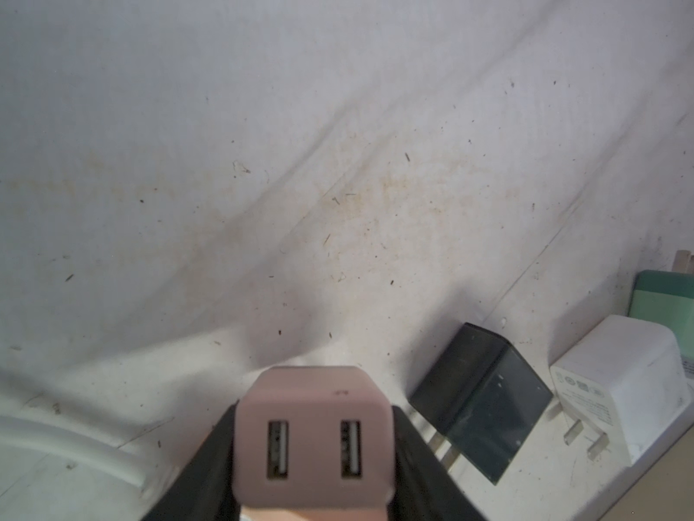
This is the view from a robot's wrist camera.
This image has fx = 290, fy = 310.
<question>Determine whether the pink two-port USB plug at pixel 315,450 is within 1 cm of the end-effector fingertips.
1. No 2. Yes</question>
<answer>1</answer>
